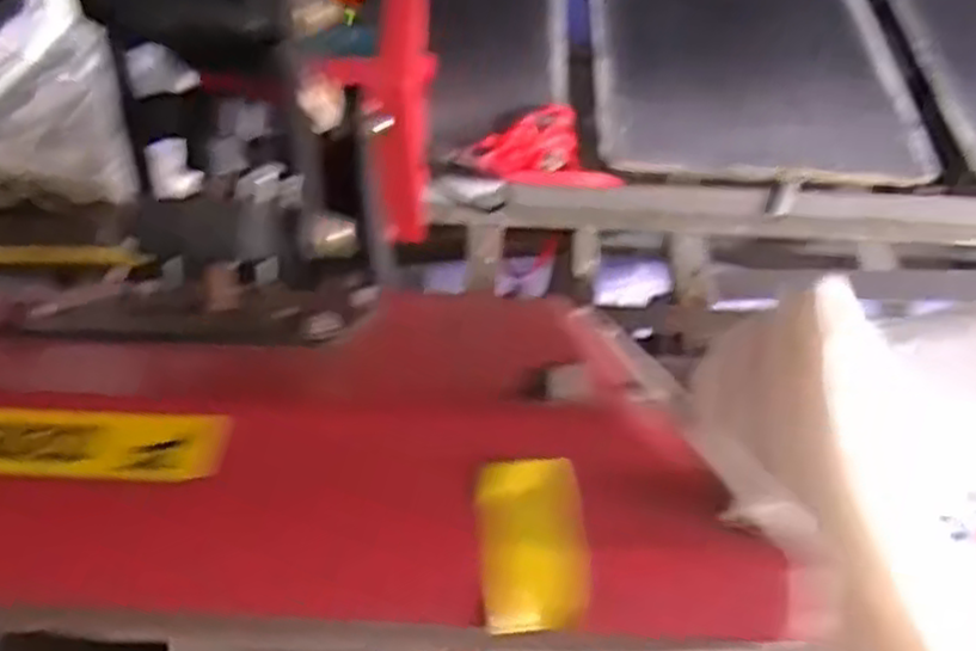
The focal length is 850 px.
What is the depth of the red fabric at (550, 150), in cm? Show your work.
Edges: (458, 158), (623, 183)
Physical span ~ 21.3 cm
Span in the image = sqrt((623 - 458)**2 + (183 - 158)**2) = 167 px
Distance from the camera = focal length * physical span / span in the image = 850 * 21.3 / 167 = 108.4 cm
